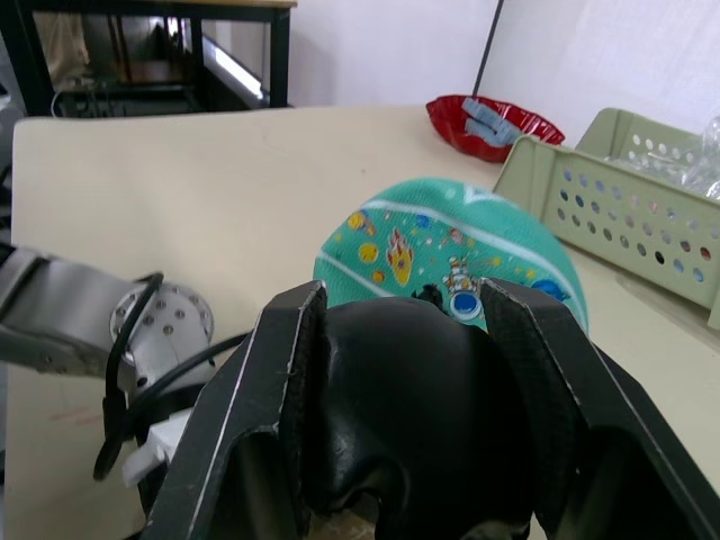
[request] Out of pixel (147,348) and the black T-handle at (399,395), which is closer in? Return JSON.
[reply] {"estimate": "black T-handle at (399,395)"}
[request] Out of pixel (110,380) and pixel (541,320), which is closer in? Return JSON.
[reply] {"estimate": "pixel (541,320)"}
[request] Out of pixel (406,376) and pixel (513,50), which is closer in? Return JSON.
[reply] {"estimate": "pixel (406,376)"}
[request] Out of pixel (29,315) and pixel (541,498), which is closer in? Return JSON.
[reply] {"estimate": "pixel (541,498)"}
